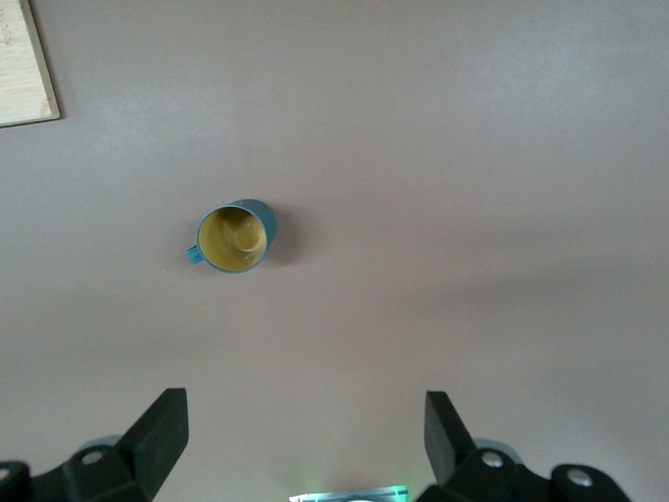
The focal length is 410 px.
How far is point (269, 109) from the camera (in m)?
0.526
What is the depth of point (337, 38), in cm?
50.7
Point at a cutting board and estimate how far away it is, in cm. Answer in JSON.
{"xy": [26, 91], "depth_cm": 51.4}
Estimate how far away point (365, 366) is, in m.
0.612
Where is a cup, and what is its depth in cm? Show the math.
Position in the image: (235, 232)
Edge pixels: (202, 220), (266, 251)
Span in pixels = √((266 − 202)² + (251 − 220)²) = 71 px
Real span ≈ 9.3 cm
Depth = focal length × real span ÷ span in pixels = 410 × 9.3 ÷ 71 = 53.7 cm
